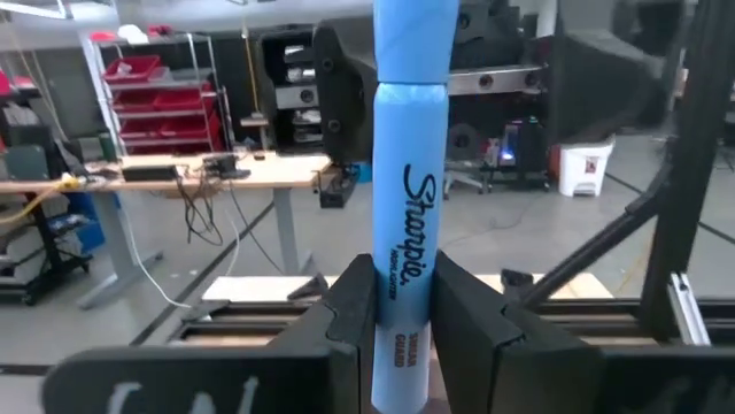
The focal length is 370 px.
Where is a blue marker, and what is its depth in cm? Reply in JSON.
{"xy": [415, 23], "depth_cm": 7.2}
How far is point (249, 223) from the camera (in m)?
3.274
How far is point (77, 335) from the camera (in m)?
2.003
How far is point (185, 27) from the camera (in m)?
4.388
